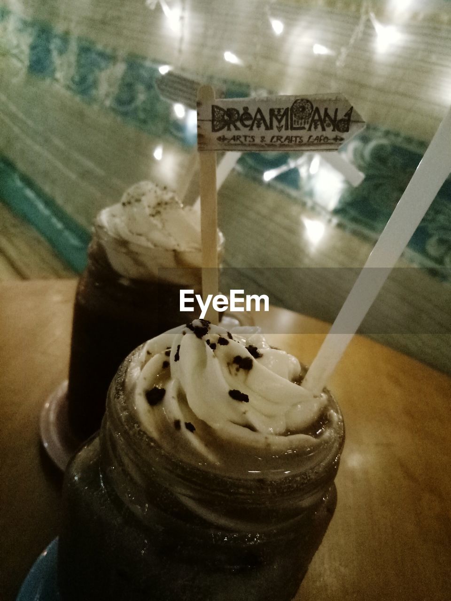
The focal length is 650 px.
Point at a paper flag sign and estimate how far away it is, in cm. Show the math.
Pixel: (276, 122)
Endpoints: (197, 126), (363, 121)
Size in the image = sqrt((363 - 197)**2 + (126 - 121)**2) = 166 px
True size ~ 5.6 cm
Depth = focal length * true size / size in the image = 650 * 5.6 / 166 = 21.9 cm
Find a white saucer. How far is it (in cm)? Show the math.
Pixel: (57, 428)
Endpoints: (55, 389), (60, 469)
Size in the image = sqrt((60 - 55)**2 + (469 - 389)**2) = 80 px
True size ~ 3.9 cm
Depth = focal length * true size / size in the image = 650 * 3.9 / 80 = 31.7 cm
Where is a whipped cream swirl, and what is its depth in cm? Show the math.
Pixel: (227, 397)
Endpoints: (130, 368), (330, 429)
Size in the image = sqrt((330 - 130)**2 + (429 - 368)**2) = 209 px
True size ~ 7.1 cm
Depth = focal length * true size / size in the image = 650 * 7.1 / 209 = 22.1 cm
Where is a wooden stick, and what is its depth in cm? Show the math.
Pixel: (208, 215)
Endpoints: (206, 85), (212, 321)
Size in the image = sqrt((212 - 206)**2 + (321 - 85)**2) = 236 px
True size ~ 8.7 cm
Depth = focal length * true size / size in the image = 650 * 8.7 / 236 = 24.0 cm
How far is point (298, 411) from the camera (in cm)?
22.2
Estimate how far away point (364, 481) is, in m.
0.328
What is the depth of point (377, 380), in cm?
43.0
